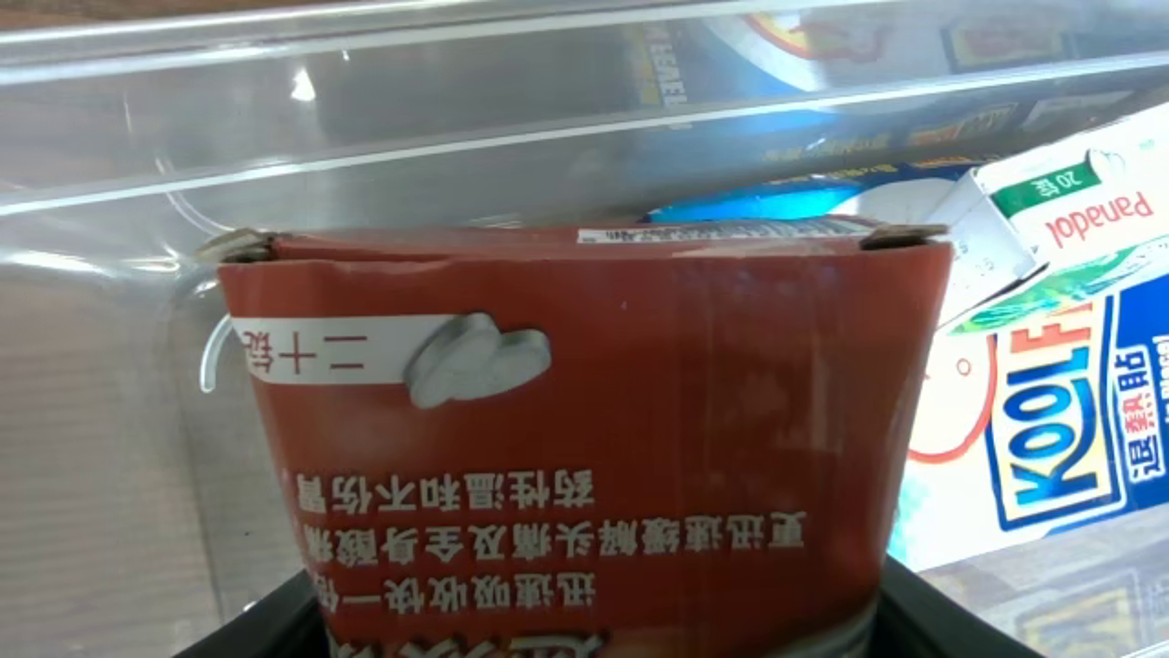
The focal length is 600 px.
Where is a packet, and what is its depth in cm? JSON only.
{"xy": [587, 412], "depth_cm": 5.8}
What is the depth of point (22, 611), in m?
0.140
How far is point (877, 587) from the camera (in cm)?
6.8
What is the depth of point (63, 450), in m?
0.142
